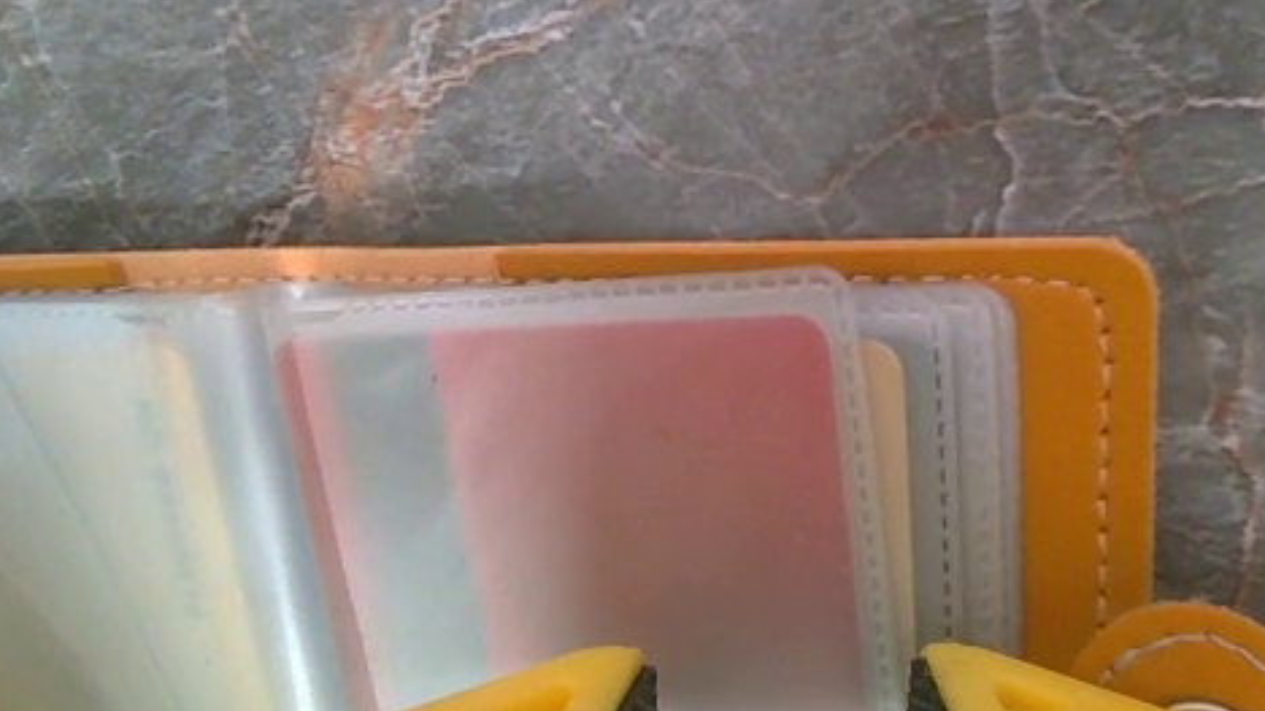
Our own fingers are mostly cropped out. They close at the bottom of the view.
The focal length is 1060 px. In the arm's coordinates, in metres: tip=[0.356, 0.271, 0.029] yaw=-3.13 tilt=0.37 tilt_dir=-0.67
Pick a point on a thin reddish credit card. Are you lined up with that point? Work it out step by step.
Thin reddish credit card: pixel (633, 466)
Going straight down, the gripper lands at: (795, 665)
Gap right in the image: about -0.015 m
Gap up in the image: about 0.018 m
Image right, in the arm's axes = (cos(yaw), sin(yaw)) = (cos(-3.13), sin(-3.13)) = (-1.000, -0.012)
Image up, in the arm's axes = (-sin(yaw), cos(yaw)) = (0.012, -1.000)
Move = gap right * image right + gap up * image up = -0.015 * (-1.000, -0.012) + 0.018 * (0.012, -1.000) = (0.015, -0.018) m
Target = tip + move = (0.356, 0.271) + (0.015, -0.018) = (0.371, 0.253) m
Length of the move = sqrt(0.015^2 + (-0.018)^2) = 0.023 m
Lined up (within 0.02 m)? 0.023 >= 0.02, so no
